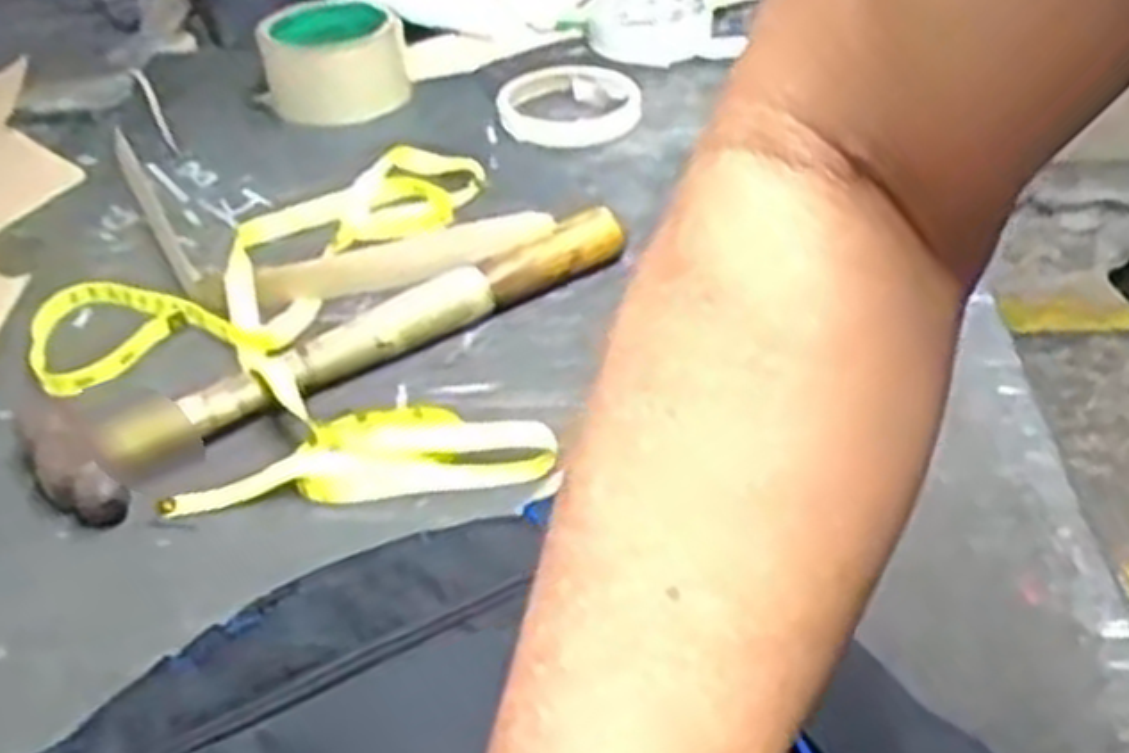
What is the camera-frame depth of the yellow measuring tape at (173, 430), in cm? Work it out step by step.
Edge pixels: (22, 438), (483, 185)
Real span parallel to the image plane ≈ 26.4 cm
Span in pixels = √((483 − 22)² + (438 − 185)²) = 526 px
Focal length ≈ 1350 px
Distance from the camera = focal length × real span / span in pixels = 1350 × 26.4 / 526 = 67.8 cm
